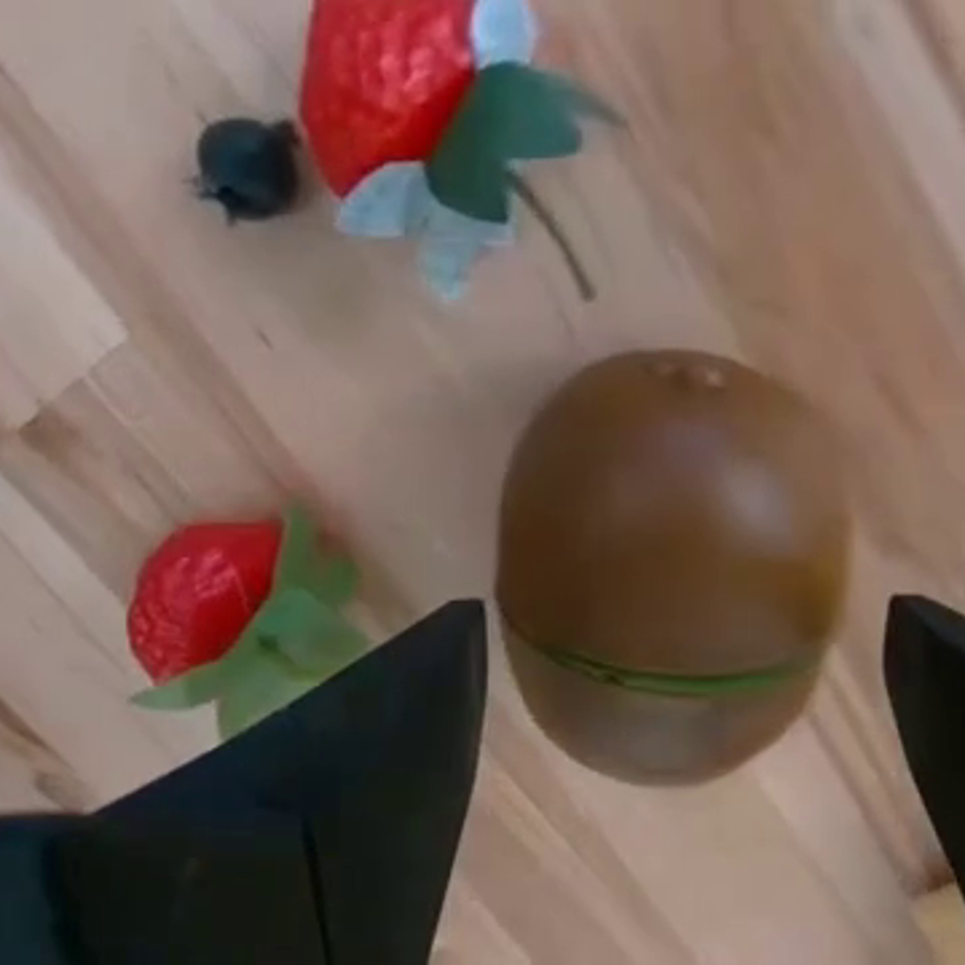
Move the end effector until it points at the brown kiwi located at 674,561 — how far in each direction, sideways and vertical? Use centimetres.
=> 0.3 centimetres left / 0.9 centimetres up.
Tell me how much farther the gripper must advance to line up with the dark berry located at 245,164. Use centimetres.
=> 4.2 centimetres.
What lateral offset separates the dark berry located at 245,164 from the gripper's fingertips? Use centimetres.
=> 6.5 centimetres left.
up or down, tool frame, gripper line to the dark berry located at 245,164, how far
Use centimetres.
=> 5.5 centimetres up.
